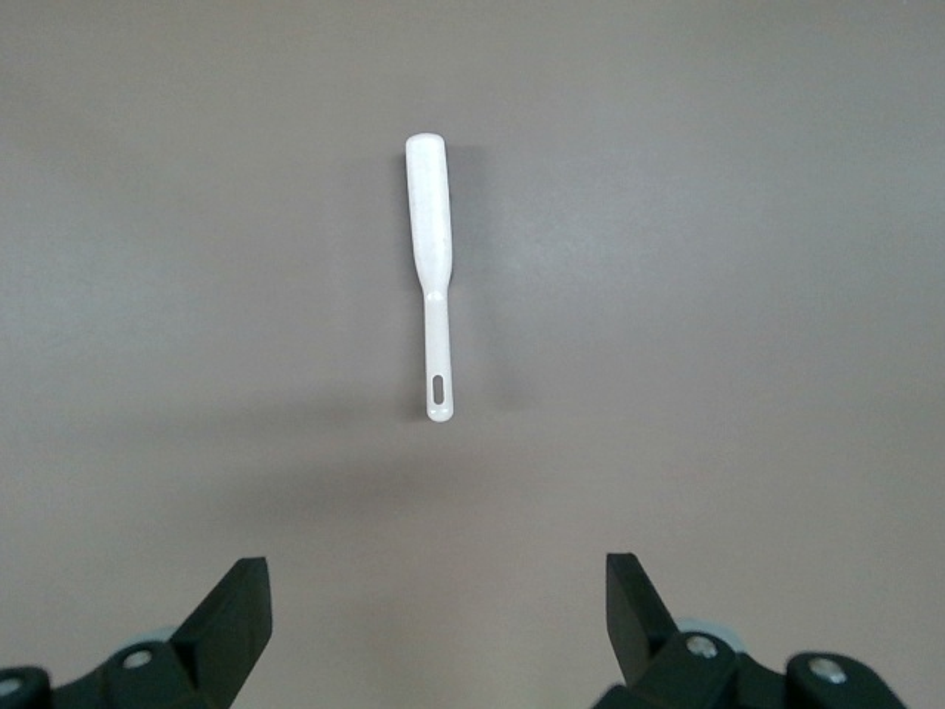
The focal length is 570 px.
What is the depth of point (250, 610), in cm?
13.6
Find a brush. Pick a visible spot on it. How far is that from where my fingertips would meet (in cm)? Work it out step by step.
Where the fingertips would meet: pixel (438, 564), depth ≈ 16.4 cm
Brush: pixel (430, 266), depth ≈ 55.4 cm
Forward = object depth - fingertip depth = 55.4 - 16.4 = 39.0 cm
Right of the fingertips ≈ -3.3 cm
Down from the fingertips ≈ -14.7 cm
Distance = sqrt(forward^2 + right^2 + down^2) = sqrt(39.0^2 + (-3.3)^2 + (-14.7)^2) = 41.8 cm
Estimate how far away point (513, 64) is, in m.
0.584
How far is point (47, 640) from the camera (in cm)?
64.1
